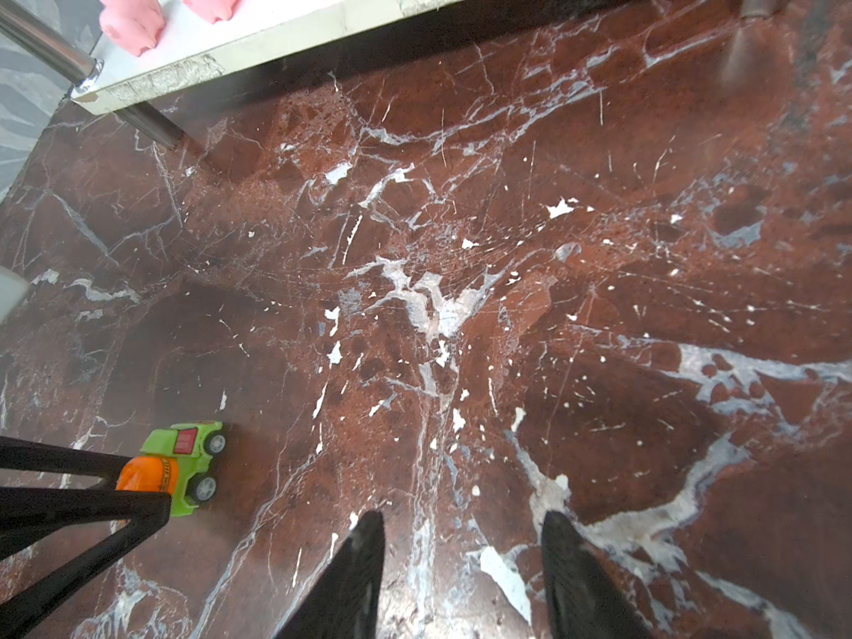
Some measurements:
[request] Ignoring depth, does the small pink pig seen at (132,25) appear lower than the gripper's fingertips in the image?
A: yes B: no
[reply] B
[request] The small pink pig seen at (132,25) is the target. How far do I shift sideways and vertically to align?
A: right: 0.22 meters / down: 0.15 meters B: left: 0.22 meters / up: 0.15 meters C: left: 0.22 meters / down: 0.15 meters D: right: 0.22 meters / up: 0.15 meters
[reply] B
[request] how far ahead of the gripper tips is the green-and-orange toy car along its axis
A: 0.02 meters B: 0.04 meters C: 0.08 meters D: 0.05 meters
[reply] C
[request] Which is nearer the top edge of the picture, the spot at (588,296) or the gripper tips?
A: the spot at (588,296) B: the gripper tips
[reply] A
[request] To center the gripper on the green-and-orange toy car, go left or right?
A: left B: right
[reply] A
